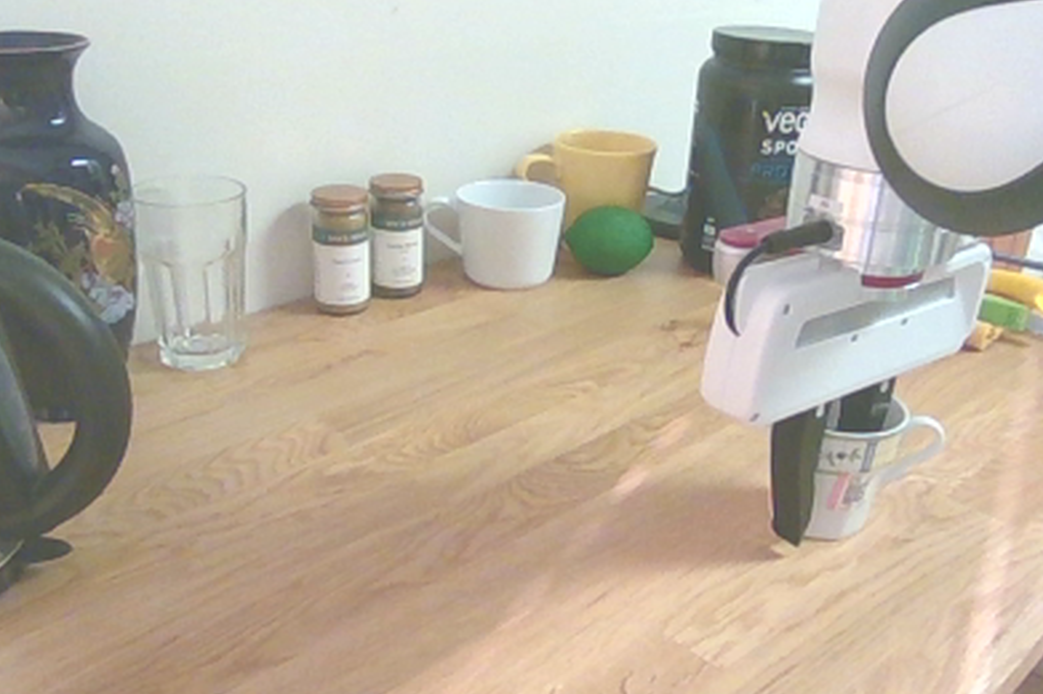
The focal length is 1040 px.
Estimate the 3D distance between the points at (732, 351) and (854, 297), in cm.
7.7
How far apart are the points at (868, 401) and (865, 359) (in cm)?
5.1
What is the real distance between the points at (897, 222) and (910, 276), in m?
0.042
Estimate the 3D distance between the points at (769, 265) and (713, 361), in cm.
5.6
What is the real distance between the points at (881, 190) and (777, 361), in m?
0.095
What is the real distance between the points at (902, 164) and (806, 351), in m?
0.145
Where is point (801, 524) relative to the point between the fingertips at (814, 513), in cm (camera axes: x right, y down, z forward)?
-1.6, 0.2, -2.7
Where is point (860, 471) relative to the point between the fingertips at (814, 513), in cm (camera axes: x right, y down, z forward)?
2.5, -2.6, -0.7
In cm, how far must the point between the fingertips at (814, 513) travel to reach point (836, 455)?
3.8
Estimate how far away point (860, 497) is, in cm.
62.2
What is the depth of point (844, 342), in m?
0.537
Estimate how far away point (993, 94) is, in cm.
36.0
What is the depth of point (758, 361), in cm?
50.0
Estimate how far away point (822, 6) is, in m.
0.498
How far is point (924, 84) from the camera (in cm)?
37.5
